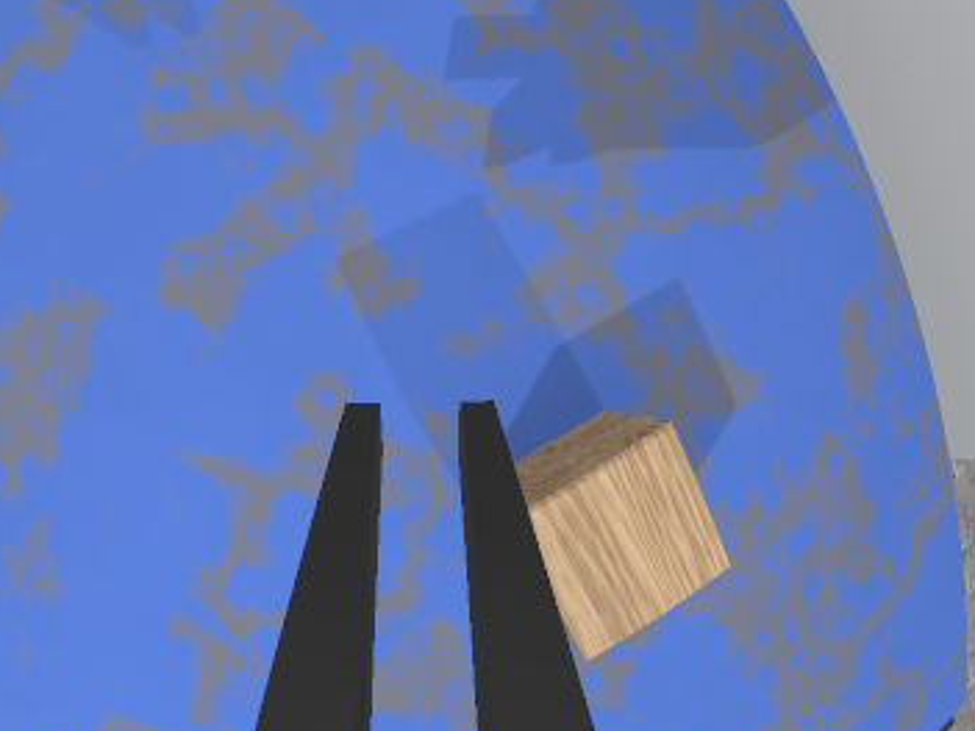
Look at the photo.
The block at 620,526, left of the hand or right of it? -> right
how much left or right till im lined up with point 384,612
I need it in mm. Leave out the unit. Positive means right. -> -13
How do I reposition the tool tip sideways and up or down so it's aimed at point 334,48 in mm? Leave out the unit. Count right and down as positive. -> [-32, -54]
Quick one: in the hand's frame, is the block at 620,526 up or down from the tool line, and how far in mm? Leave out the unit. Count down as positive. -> +55
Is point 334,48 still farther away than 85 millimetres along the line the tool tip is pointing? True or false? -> true
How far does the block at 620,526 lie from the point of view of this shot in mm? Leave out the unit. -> 159
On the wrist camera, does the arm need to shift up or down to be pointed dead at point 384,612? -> down
